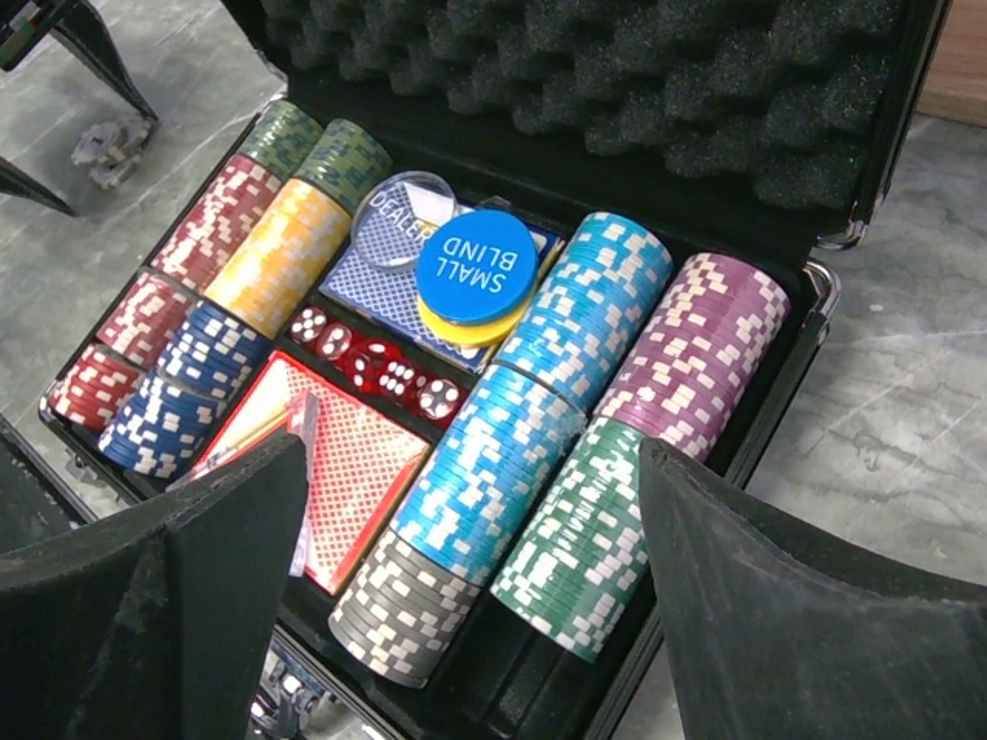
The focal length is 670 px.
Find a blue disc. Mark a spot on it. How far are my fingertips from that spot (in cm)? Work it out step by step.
Where the fingertips would meet: at (468, 451), depth ≈ 14.9 cm
Blue disc: at (475, 270), depth ≈ 26.2 cm
Forward = object depth - fingertip depth = 26.2 - 14.9 = 11.3 cm
Right of the fingertips ≈ -0.2 cm
Down from the fingertips ≈ -5.6 cm
Total distance = √(forward² + right² + down²) = √(11.3² + (-0.2)² + (-5.6)²) = 12.6 cm
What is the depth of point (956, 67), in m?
0.261
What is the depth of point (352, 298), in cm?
29.3
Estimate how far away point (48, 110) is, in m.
0.494
